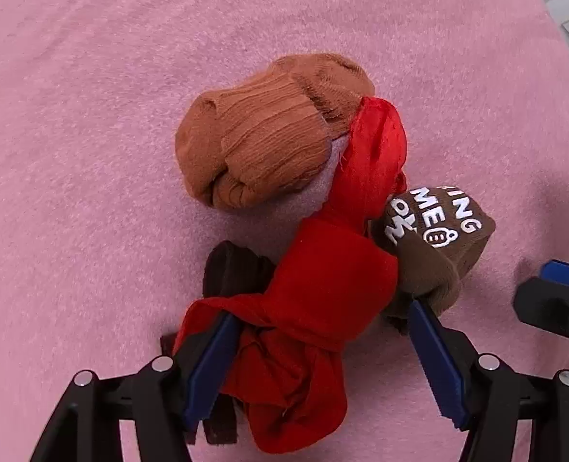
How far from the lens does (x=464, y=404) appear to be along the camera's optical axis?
53 mm

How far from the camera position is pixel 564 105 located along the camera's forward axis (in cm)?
14.0

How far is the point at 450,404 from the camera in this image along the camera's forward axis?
0.192ft

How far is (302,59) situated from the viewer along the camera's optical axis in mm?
100

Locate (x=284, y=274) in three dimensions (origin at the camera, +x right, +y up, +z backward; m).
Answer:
(0.000, -0.015, -0.101)

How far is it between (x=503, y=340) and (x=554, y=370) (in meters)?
0.091

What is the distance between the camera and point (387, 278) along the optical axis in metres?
0.098

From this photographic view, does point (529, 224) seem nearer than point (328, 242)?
No

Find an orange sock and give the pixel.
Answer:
(268, 139)

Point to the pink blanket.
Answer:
(84, 101)

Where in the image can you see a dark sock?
[234,269]

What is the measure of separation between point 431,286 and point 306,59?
9.9 cm

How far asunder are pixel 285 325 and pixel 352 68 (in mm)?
95

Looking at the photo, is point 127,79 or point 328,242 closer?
point 328,242

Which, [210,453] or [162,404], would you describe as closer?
[162,404]

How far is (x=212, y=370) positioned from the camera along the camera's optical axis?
7.7 cm

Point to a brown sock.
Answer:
(437, 240)

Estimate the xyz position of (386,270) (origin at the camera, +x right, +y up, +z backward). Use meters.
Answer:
(0.035, -0.014, -0.097)

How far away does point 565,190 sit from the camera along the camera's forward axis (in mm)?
138

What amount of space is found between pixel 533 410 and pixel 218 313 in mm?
101

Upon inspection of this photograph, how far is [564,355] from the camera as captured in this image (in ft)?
0.466
